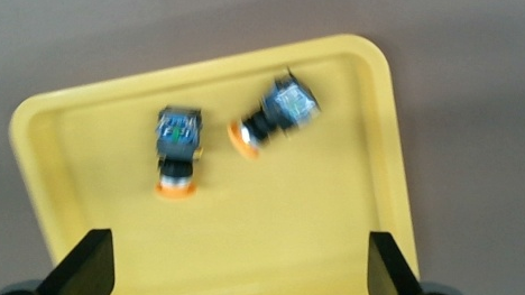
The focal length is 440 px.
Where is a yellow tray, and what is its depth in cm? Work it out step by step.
Position in the image: (263, 251)
Edge pixels: (45, 236), (401, 165)
Apparent size = √((401 − 45)² + (236 − 165)²) = 363 px
True size ≈ 33.3 cm
Depth = focal length × true size / apparent size = 440 × 33.3 / 363 = 40.4 cm
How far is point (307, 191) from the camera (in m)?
0.414
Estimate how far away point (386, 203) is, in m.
0.398
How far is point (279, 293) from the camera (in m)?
0.433
